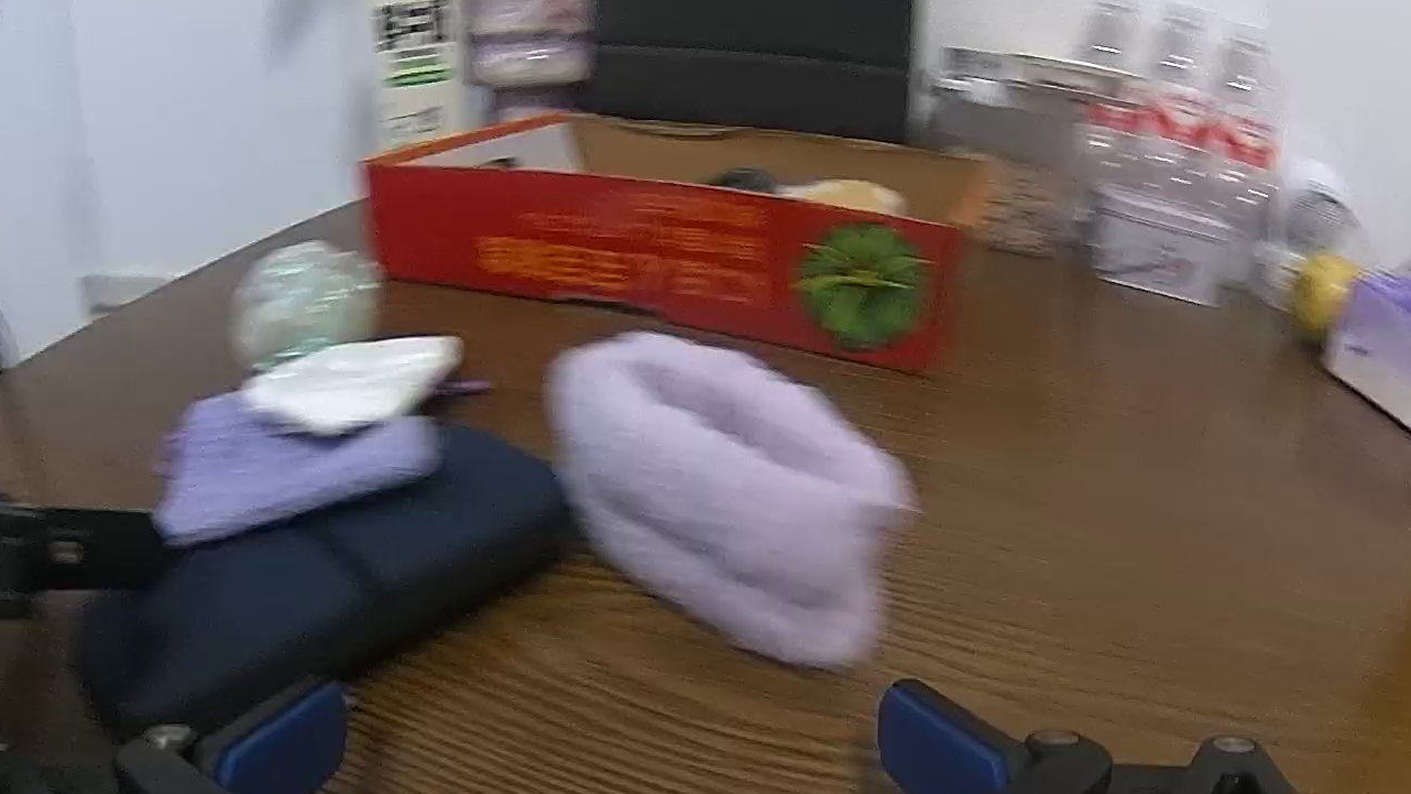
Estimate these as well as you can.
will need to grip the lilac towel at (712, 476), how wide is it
6.2 cm
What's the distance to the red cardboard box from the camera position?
38.2 cm
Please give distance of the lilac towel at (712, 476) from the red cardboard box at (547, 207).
25.0 cm
